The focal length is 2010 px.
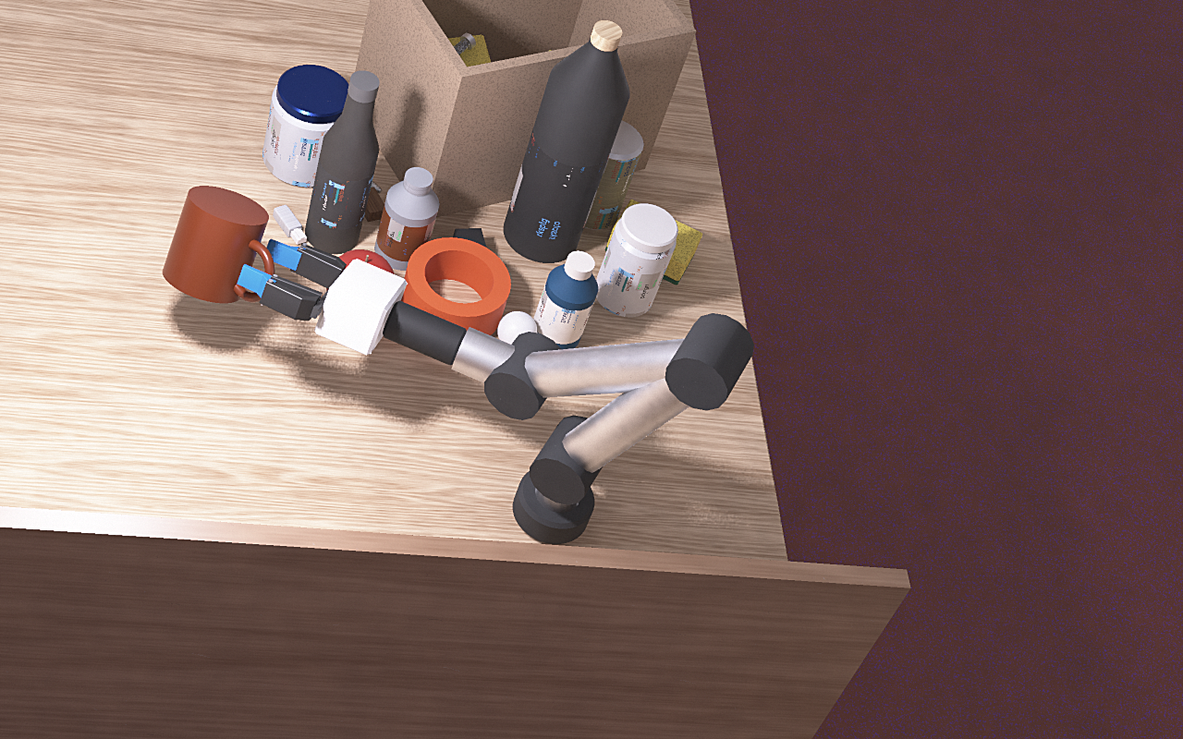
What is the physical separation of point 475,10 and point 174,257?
0.548 meters

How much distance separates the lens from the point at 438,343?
1.970m

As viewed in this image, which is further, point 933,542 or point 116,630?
point 933,542

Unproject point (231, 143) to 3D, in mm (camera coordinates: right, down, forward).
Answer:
(-406, -255, 2267)

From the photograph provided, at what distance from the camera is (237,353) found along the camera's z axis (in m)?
2.078

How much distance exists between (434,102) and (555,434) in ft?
1.401

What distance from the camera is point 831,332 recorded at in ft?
10.531

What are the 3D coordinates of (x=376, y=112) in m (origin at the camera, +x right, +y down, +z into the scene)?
(-0.246, -0.295, 2.302)

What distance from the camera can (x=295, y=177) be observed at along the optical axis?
2233 mm

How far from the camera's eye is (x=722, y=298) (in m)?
2.301

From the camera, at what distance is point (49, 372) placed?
2004 millimetres

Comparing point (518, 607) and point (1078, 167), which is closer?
point (518, 607)

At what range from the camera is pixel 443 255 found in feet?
7.153

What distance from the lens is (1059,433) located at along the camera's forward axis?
319.0cm

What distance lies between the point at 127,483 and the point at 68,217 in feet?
1.156

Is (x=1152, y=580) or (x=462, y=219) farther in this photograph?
(x=1152, y=580)

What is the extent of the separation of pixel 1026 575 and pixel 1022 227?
0.755 m
